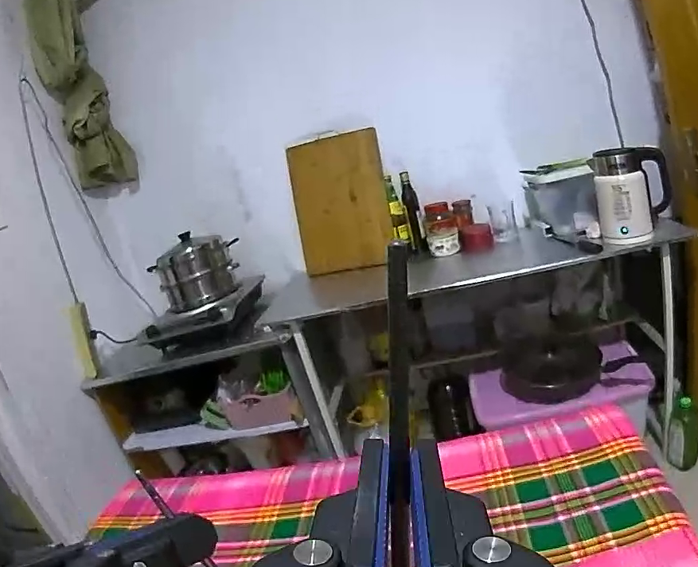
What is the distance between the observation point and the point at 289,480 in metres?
0.618

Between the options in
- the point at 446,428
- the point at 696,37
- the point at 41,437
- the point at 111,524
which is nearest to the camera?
the point at 111,524

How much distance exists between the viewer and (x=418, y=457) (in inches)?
4.25

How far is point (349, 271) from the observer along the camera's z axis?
1.607 meters

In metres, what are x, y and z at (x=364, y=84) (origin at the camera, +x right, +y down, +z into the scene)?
(0.042, -0.661, 1.536)

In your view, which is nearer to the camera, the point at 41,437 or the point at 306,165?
the point at 41,437

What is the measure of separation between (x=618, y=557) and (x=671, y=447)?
1172mm

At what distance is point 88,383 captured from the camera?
138.6cm

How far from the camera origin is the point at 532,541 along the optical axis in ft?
1.290

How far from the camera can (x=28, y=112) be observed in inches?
52.04

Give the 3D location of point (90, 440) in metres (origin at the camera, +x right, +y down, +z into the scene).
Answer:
(-0.848, 0.479, 1.366)

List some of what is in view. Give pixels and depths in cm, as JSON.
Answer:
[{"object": "black chopstick", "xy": [398, 357], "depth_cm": 10.6}]

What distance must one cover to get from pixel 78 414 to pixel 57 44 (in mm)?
1242

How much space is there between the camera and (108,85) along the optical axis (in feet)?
5.315

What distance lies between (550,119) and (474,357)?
836mm

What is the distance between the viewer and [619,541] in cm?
35.1

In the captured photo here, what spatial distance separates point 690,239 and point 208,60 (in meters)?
1.620

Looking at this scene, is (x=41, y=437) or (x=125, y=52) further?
(x=125, y=52)
